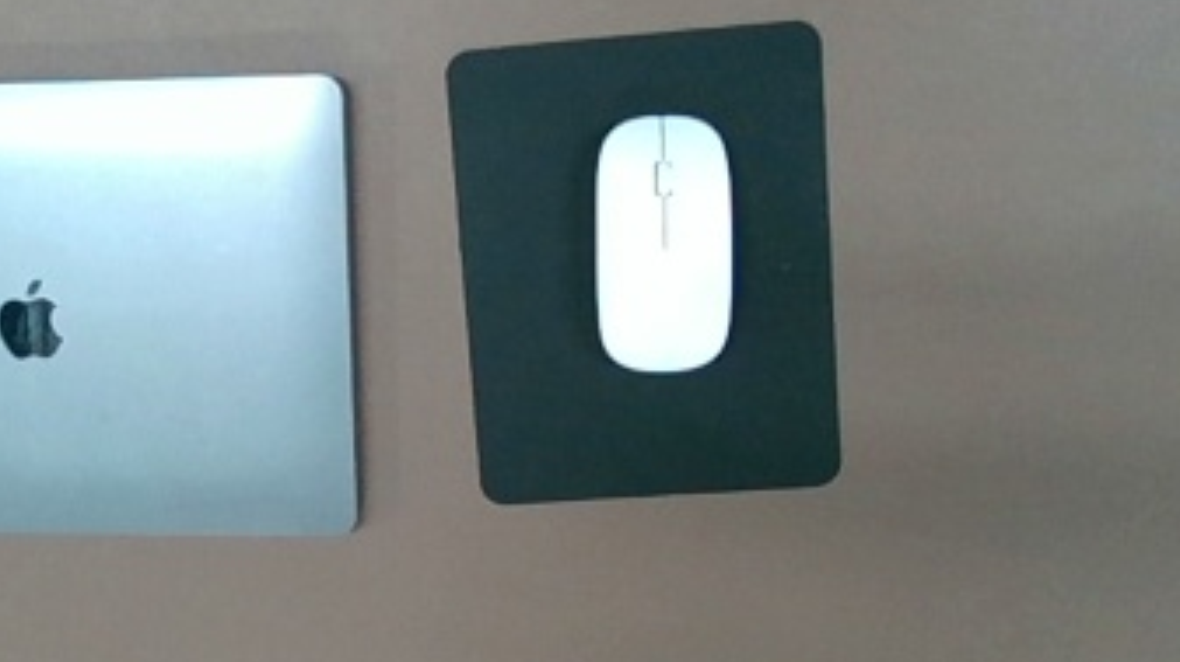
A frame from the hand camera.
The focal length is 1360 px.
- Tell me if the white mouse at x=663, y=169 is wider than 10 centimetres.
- no
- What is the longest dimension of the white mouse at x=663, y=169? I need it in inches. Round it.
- approx. 4 inches
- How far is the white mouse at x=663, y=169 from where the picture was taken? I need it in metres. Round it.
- approx. 0.59 metres
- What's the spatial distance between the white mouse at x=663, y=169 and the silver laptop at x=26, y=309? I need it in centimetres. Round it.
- approx. 30 centimetres
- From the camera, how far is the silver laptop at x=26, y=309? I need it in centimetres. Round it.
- approx. 63 centimetres
